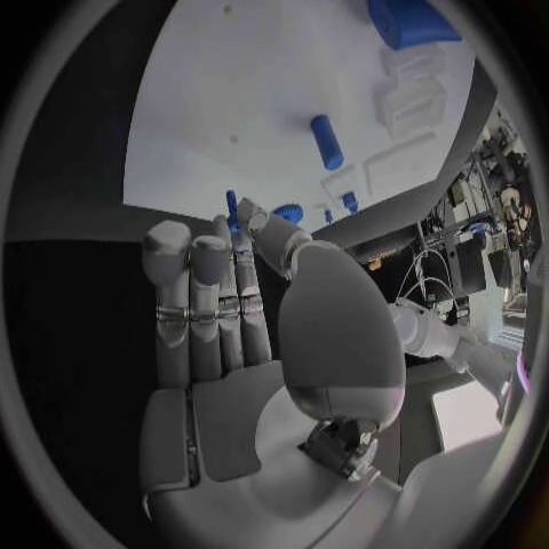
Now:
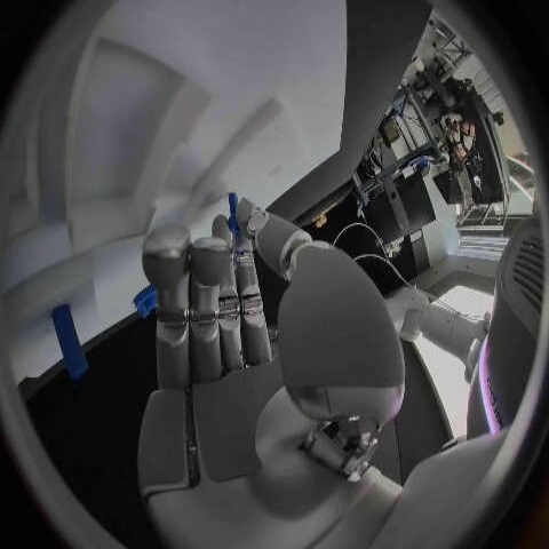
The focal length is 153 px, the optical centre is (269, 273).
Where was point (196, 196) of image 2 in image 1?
[389, 152]
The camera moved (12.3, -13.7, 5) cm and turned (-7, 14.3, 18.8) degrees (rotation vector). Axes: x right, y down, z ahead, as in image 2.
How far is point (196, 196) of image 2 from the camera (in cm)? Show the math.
Match in image 1: (389, 152)
Lens distortion: too large to triangulate
Depth: about 10.0 cm
